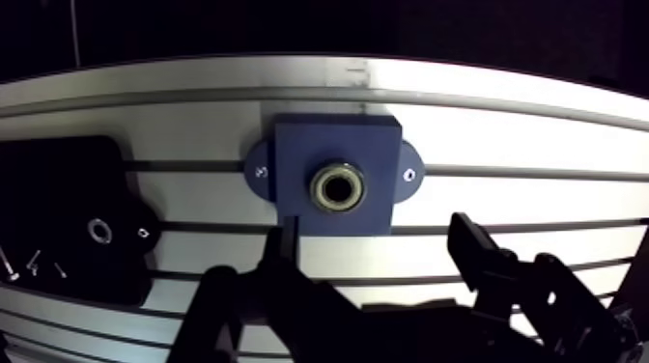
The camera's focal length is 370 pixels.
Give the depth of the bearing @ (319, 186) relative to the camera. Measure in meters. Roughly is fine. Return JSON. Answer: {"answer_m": 0.22}
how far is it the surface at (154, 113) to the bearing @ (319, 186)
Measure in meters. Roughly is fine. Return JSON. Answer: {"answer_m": 0.12}
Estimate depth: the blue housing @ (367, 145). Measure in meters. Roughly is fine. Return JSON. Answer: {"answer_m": 0.21}
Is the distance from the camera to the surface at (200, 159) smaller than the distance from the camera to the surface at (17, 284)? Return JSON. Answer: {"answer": true}
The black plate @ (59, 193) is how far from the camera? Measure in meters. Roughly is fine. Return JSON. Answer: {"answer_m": 0.25}
